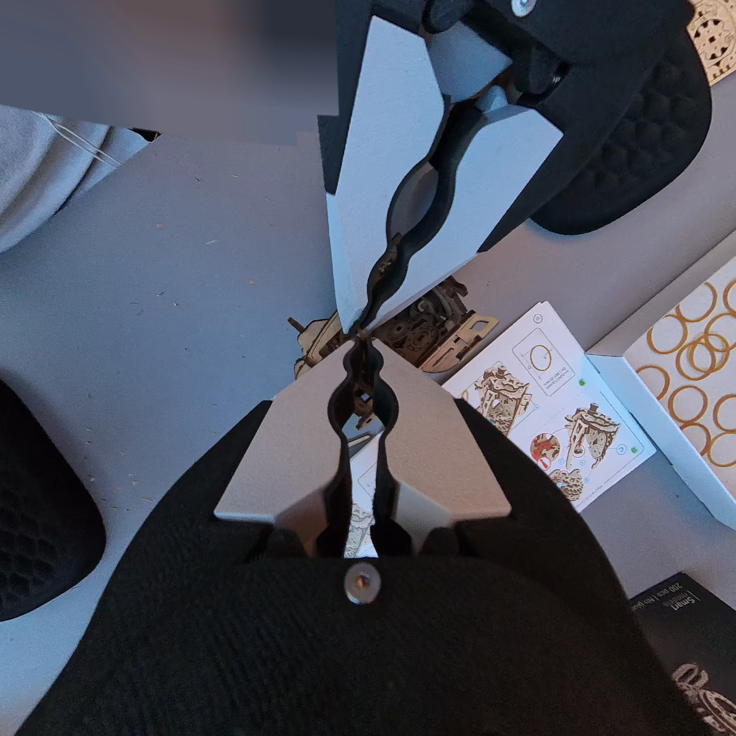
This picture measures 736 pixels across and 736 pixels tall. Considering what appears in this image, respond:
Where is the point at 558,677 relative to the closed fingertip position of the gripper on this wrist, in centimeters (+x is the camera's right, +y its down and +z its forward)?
(2.7, 5.4, -11.2)

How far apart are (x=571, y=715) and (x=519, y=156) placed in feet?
0.408

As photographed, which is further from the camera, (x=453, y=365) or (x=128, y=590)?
(x=453, y=365)

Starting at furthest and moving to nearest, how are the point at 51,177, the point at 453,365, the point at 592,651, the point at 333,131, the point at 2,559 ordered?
the point at 2,559
the point at 51,177
the point at 453,365
the point at 333,131
the point at 592,651

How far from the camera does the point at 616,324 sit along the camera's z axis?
220 mm

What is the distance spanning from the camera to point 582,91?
0.085 m

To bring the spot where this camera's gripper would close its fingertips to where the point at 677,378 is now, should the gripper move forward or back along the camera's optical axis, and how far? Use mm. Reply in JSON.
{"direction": "forward", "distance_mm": 71}

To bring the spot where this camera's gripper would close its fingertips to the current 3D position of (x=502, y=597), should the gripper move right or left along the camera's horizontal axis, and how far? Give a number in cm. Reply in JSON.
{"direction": "right", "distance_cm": 2.3}

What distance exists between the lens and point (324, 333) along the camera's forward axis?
0.159 m

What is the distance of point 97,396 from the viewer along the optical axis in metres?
0.224

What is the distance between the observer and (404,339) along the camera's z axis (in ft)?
0.524

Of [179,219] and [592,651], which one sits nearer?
[592,651]

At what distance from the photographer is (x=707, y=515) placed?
0.235m

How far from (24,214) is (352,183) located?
0.246 meters

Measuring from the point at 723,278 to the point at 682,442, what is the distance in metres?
0.121

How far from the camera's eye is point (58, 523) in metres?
0.214

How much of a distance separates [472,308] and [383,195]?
0.139 meters

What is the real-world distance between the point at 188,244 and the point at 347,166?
169mm

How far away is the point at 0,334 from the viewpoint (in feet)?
0.716

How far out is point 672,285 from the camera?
0.213m

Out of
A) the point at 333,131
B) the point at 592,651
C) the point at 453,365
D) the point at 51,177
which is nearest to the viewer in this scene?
the point at 592,651

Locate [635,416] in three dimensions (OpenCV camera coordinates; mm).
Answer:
(193, 35, 223)

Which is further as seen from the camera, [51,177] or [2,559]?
[2,559]

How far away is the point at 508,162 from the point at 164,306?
224 mm

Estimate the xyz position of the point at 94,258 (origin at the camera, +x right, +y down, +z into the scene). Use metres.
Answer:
(-0.189, -0.076, 0.214)

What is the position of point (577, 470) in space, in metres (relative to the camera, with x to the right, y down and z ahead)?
(0.153, 0.075, 0.227)

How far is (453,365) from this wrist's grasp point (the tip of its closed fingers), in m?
0.047
